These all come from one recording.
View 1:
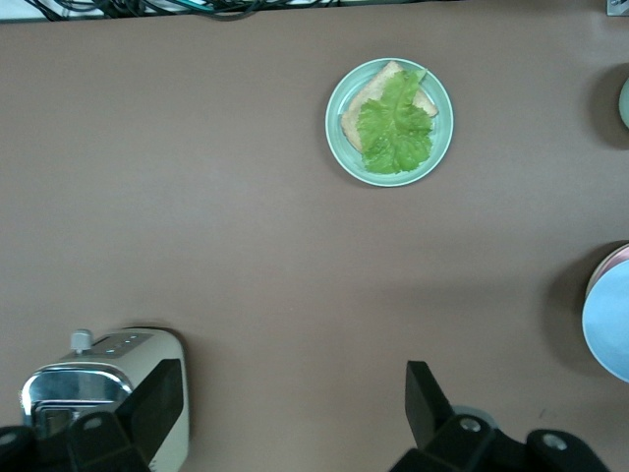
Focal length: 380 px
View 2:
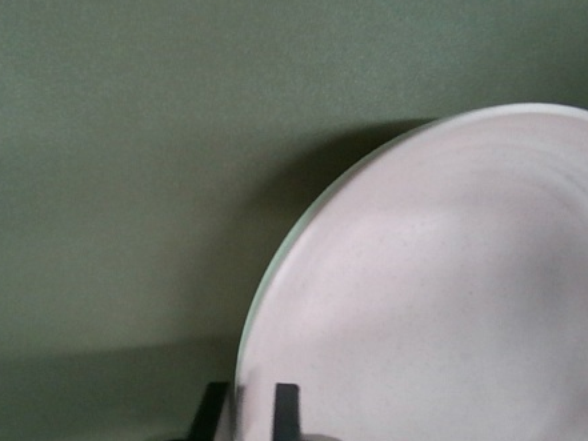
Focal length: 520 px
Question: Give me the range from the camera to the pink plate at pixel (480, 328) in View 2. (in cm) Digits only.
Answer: 20.4

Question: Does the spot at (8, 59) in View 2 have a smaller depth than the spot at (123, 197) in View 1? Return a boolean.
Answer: true

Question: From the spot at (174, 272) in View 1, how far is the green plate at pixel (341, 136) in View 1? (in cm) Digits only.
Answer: 35.7

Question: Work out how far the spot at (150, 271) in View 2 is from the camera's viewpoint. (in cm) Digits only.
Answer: 18.3

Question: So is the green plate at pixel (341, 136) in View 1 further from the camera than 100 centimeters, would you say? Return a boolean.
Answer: false

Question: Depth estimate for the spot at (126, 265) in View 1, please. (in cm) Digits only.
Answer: 64.5

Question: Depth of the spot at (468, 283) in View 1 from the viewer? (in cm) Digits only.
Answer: 62.8

